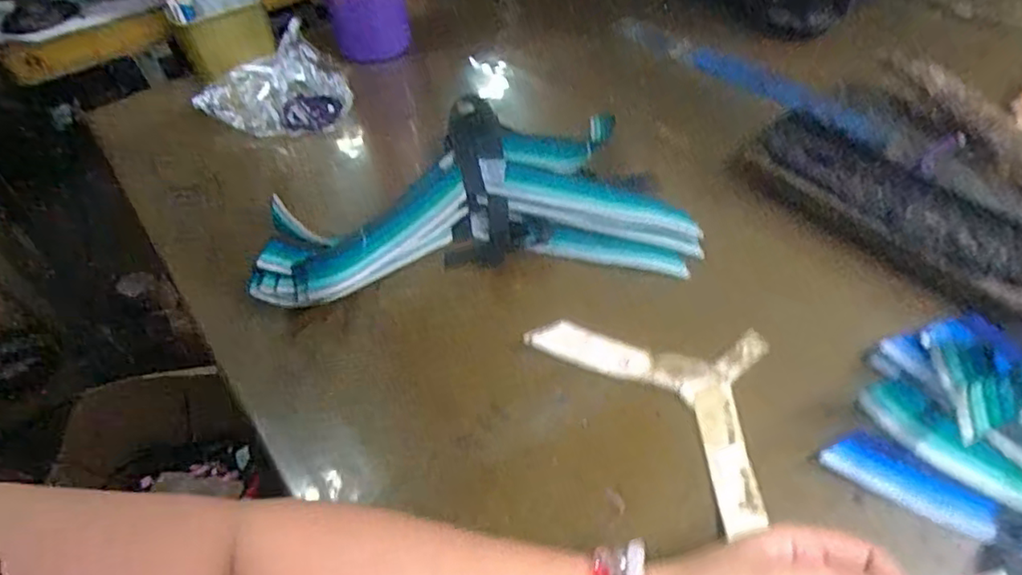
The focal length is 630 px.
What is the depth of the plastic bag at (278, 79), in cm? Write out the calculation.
Edge pixels: (192, 106), (301, 19)
Physical size: about 15.0 cm
Size in the image = sqrt((301 - 192)^2 + (106 - 19)^2) = 139 px
Depth = focal length * physical size / size in the image = 630 * 15.0 / 139 = 68.0 cm
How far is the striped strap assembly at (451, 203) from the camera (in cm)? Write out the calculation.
Edge pixels: (250, 270), (703, 234)
Physical size: about 39.3 cm
Size in the image = sqrt((703 - 250)^2 + (270 - 234)^2) = 454 px
Depth = focal length * physical size / size in the image = 630 * 39.3 / 454 = 54.5 cm
